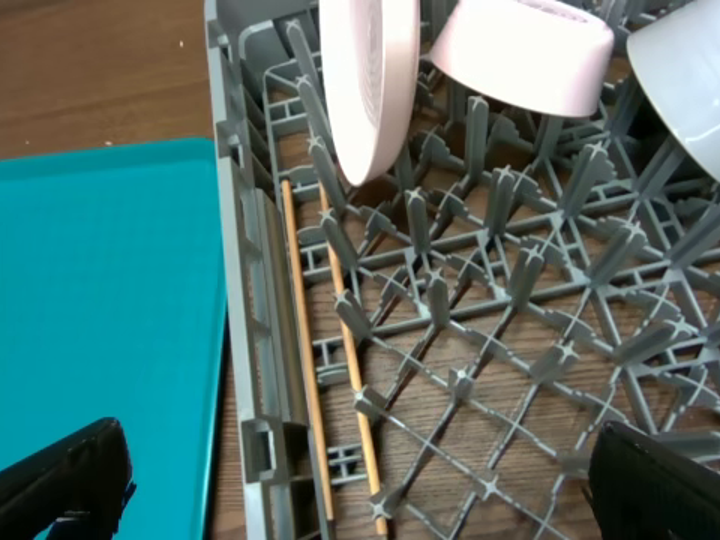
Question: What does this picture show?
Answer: It shows a grey dish rack holding a few dishes and two thin sticks, next to a flat teal object on a wood-grain surface.

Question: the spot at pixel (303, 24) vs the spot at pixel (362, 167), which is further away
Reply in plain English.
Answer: It's the spot at pixel (303, 24).

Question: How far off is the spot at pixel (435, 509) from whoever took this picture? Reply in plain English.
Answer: 30 centimetres.

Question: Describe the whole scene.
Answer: A grey rack with rows of upright prongs sits on a brown wood-grain surface, holding pale pink and white dishes at the top and two thin wooden sticks along its left side. A flat teal tray or board lies to the left of the rack. Two black gripper fingers show at the lower corners.

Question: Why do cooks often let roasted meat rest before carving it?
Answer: Resting helps the meat keep more of its juices when it is cut.

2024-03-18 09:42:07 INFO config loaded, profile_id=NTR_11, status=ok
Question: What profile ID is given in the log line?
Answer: The profile ID is NTR_11.

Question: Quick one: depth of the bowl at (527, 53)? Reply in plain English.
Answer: Its depth is about 28 centimetres.

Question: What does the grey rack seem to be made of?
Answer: It seems to be made of plastic.

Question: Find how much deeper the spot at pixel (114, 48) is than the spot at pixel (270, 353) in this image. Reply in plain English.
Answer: Looks like 22 centimetres.

